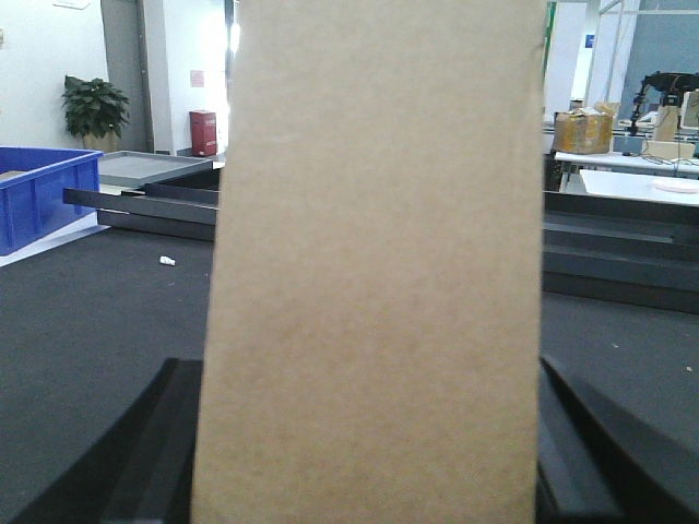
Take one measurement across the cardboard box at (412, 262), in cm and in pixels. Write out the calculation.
True size ~ 5.2 cm
Endpoints: (215, 259), (540, 265)
Size in pixels = sqrt((540 - 215)**2 + (265 - 259)**2) = 325 px
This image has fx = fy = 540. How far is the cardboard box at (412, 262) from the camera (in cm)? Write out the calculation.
Depth = focal length * true size / size in pixels = 540 * 5.2 / 325 = 8.6 cm
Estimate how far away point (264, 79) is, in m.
0.088
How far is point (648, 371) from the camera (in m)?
0.730
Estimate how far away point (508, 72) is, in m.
0.086
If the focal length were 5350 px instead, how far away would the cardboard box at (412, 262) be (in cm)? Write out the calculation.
Depth = focal length * true size / size in pixels = 5350 * 5.2 / 325 = 85.6 cm
